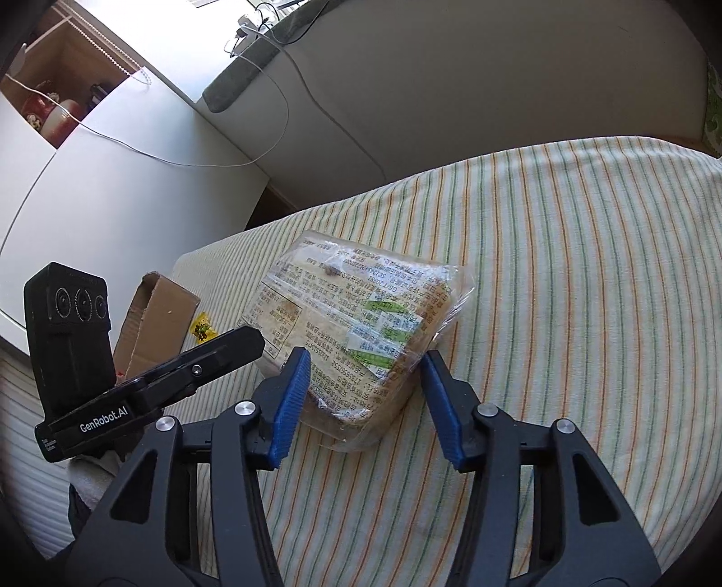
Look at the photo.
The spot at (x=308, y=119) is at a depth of 0.51 m.
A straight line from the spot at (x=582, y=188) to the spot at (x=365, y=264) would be 0.14 m long.
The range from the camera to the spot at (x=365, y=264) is 0.14 m.
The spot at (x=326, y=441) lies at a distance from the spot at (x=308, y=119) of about 0.59 m.
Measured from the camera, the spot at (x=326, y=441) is 0.14 m away.
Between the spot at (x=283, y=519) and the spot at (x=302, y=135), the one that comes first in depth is the spot at (x=283, y=519).
